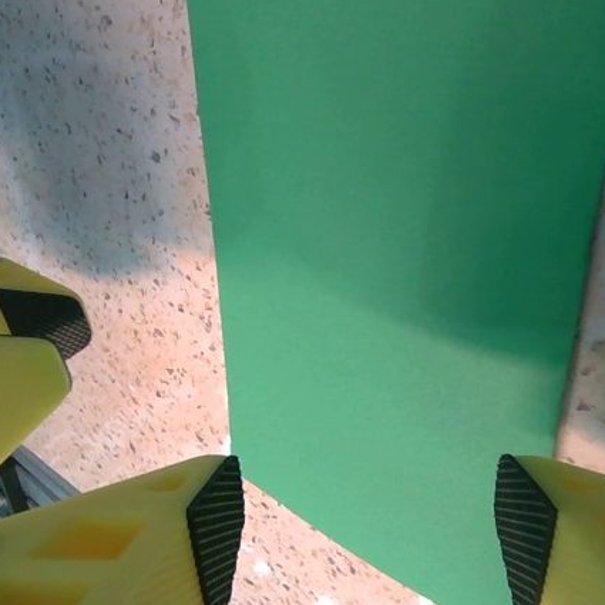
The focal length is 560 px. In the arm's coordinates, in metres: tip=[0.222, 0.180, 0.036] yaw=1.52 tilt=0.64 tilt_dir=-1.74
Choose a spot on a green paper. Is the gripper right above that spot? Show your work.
Green paper: at (407, 84)
Going straight down, the gripper lands at: (458, 393)
Offset right in the image ≈ -0.012 m
Offset up in the image ≈ 0.061 m
Image right, in the arm's axes = (cos(yaw), sin(yaw)) = (cos(1.52), sin(1.52)) = (0.051, 0.999)
Image up, in the arm's axes = (-sin(yaw), cos(yaw)) = (-0.999, 0.051)
Move = offset right × image right + offset up × image up = -0.012 × (0.051, 0.999) + 0.061 × (-0.999, 0.051) = (-0.062, -0.009) m
Target = tip + move = (0.222, 0.180) + (-0.062, -0.009) = (0.160, 0.171) m
Length of the move = √((-0.062)² + (-0.009)²) = 0.063 m
Lined up (within 0.02 m)? 0.063 ≥ 0.02, so no
